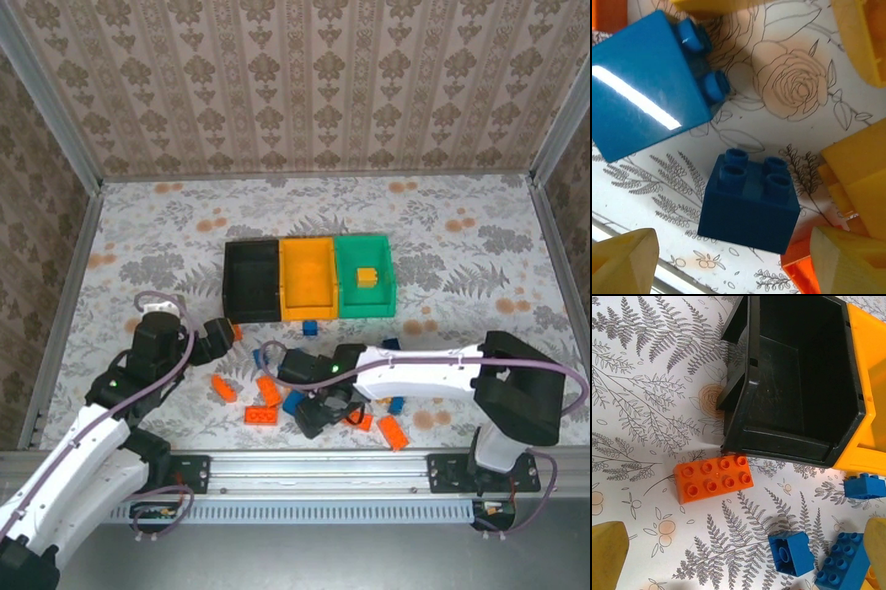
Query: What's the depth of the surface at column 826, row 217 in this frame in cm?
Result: 11.2 centimeters.
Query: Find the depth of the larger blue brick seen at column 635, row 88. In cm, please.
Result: 6.5 centimeters.
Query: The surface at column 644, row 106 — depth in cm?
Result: 6.7 centimeters.
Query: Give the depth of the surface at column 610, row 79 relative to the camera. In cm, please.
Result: 6.5 centimeters.
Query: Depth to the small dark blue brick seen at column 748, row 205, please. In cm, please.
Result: 7.7 centimeters.
